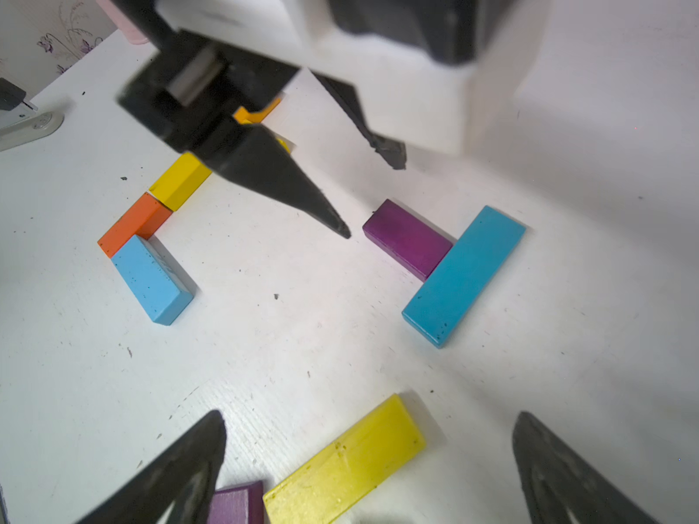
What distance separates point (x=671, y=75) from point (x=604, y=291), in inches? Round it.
Roughly 7 inches in a straight line.
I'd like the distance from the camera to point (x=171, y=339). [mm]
I'd estimate 235 millimetres.
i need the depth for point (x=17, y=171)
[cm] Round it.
Somewhere near 40 centimetres.
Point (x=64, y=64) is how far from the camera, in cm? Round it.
52 centimetres from the camera.
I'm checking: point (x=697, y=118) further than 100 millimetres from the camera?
Yes.
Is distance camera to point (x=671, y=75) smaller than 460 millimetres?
Yes.
